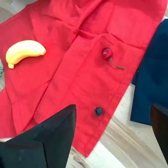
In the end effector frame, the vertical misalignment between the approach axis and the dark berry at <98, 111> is 0.086m down.
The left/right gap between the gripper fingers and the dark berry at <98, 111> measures 0.014m left.
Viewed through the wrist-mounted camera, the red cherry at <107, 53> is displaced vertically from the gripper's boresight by 0.008m up.
